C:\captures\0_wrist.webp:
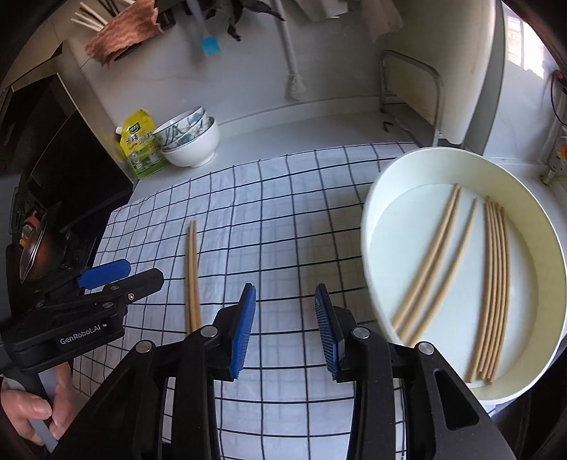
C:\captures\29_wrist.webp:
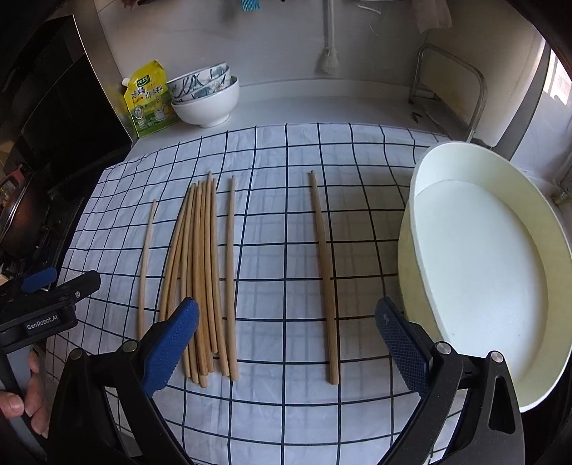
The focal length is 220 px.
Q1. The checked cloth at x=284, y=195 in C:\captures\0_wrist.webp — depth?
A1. 32.7 cm

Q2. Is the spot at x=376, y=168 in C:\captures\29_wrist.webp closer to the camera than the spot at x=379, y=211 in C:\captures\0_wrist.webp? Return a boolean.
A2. False

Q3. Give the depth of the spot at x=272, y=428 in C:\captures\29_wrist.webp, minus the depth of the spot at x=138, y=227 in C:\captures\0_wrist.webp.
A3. -23.8 cm

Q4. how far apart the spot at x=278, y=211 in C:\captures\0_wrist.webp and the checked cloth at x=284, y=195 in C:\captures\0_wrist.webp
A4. 3.2 cm

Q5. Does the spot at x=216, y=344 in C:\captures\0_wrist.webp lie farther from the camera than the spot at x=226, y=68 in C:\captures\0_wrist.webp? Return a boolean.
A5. False

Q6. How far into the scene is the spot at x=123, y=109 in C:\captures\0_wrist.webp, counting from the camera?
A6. 36.2 cm

